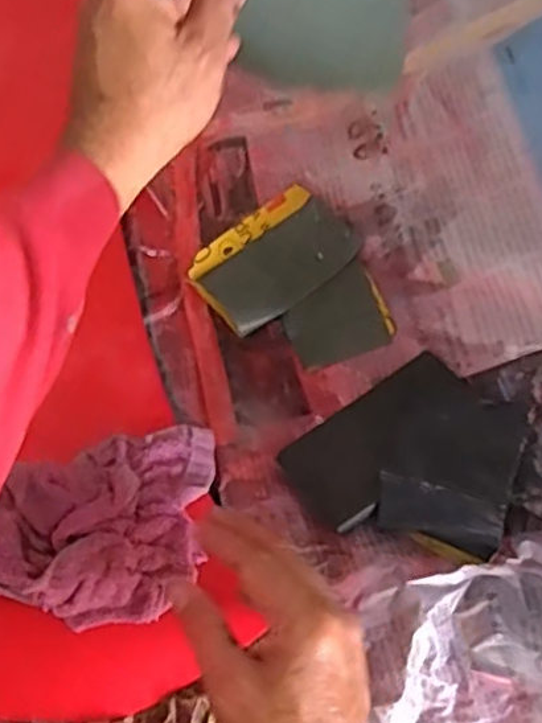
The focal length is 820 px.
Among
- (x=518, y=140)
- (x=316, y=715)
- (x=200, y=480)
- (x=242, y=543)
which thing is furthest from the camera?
(x=518, y=140)

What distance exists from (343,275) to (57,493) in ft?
0.852

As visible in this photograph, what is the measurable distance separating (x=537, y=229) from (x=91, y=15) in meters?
0.310

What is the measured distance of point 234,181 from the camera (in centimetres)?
64.1

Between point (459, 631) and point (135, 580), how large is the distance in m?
0.198

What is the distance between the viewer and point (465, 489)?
0.486 metres

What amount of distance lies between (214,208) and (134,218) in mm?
69

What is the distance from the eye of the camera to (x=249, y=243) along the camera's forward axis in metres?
0.610

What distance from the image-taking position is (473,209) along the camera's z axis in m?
0.578

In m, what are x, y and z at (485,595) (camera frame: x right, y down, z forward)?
(0.128, 0.140, 0.488)

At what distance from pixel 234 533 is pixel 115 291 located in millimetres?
227

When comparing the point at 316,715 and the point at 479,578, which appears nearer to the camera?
the point at 316,715

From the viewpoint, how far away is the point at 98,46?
1.318 feet

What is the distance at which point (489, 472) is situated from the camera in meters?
0.484

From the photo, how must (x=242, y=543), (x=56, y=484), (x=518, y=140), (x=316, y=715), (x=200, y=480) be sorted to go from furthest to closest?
1. (x=518, y=140)
2. (x=200, y=480)
3. (x=56, y=484)
4. (x=242, y=543)
5. (x=316, y=715)

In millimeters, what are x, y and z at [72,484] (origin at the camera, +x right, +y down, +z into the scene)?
(-118, 73, 475)

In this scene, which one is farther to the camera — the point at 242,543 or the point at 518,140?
the point at 518,140

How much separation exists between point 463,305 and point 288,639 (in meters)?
0.276

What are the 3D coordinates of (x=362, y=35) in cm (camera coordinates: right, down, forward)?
(5.5, -19.5, 51.5)

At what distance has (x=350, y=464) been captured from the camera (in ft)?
1.704

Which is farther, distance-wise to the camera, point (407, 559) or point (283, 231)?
point (283, 231)

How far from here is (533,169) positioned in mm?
569

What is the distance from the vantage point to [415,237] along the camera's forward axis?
57.5cm
